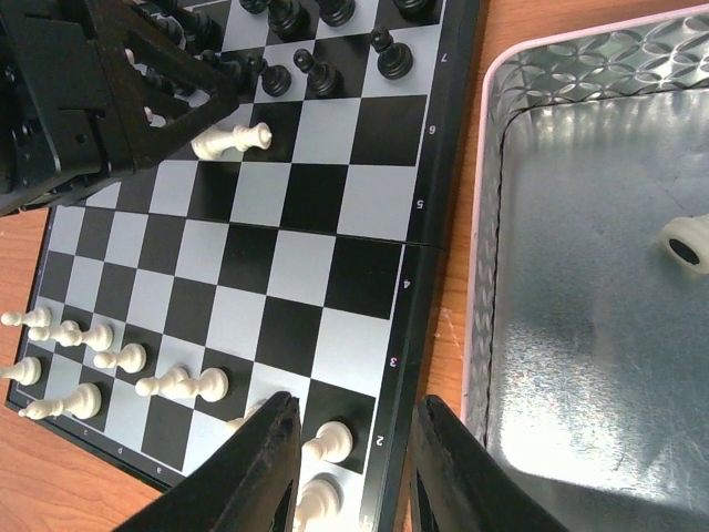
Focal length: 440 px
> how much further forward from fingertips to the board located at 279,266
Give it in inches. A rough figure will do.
4
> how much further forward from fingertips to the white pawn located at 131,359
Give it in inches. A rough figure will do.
4
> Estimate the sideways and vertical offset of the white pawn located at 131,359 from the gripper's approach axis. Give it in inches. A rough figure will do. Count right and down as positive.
-5, 3
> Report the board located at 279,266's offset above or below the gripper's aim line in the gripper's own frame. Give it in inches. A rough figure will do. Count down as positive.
1
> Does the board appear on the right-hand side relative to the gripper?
nope
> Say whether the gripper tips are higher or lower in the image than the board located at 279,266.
lower
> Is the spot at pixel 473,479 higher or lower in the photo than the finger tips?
lower
